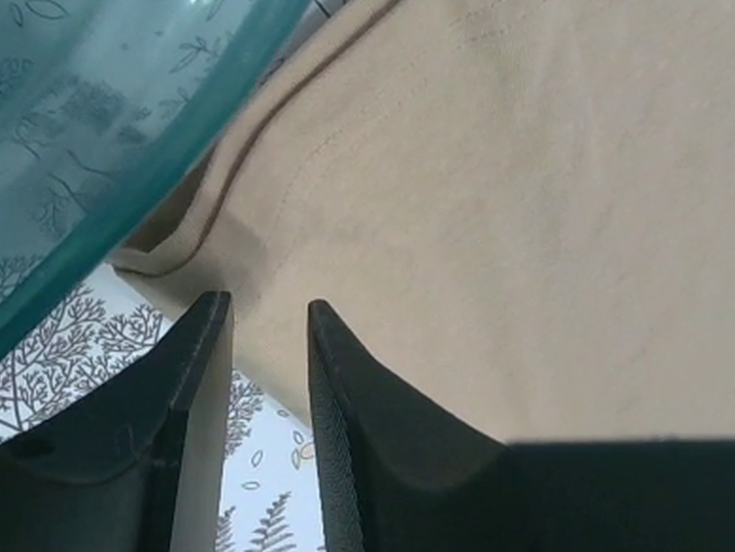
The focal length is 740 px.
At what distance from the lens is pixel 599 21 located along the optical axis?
194mm

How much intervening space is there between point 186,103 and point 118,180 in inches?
0.84

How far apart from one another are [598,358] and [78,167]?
0.725 ft

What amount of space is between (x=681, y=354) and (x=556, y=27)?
0.663 ft

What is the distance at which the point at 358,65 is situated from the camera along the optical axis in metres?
0.158

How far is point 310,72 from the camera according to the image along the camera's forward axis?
154mm

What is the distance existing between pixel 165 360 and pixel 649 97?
0.176 metres

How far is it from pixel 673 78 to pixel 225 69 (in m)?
0.144

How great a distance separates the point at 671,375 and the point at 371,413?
29.1 cm

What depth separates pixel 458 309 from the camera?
23.2cm

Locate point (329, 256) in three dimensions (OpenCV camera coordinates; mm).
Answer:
(-10, -5, 189)

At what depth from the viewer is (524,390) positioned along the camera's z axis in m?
0.285

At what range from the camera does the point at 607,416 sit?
1.102 ft

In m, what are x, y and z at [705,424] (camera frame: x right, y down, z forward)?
(0.170, 0.074, 0.405)

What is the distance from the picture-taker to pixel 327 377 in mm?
103

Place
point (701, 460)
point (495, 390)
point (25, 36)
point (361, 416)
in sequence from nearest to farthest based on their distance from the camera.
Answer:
1. point (701, 460)
2. point (361, 416)
3. point (25, 36)
4. point (495, 390)

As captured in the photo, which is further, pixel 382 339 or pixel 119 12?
pixel 382 339

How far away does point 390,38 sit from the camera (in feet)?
0.518

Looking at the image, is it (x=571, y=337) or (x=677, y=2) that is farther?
(x=571, y=337)

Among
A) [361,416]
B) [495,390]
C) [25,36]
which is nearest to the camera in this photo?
[361,416]

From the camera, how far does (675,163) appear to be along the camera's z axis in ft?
0.827

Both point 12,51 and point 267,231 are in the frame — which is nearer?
point 12,51

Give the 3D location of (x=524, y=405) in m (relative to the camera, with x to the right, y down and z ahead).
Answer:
(0.058, 0.048, 0.291)
